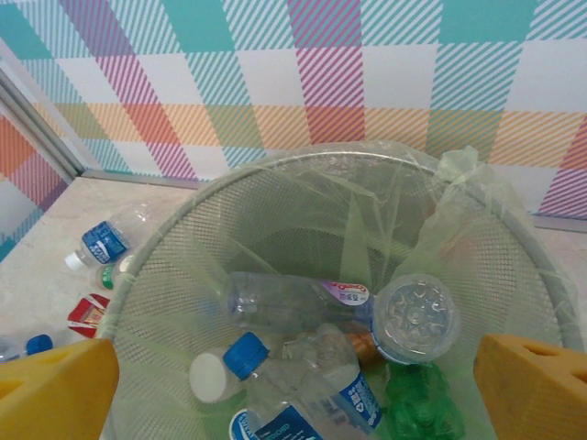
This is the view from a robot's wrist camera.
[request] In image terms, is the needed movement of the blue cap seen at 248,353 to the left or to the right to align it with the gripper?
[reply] right
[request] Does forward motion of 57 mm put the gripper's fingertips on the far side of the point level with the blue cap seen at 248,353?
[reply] no
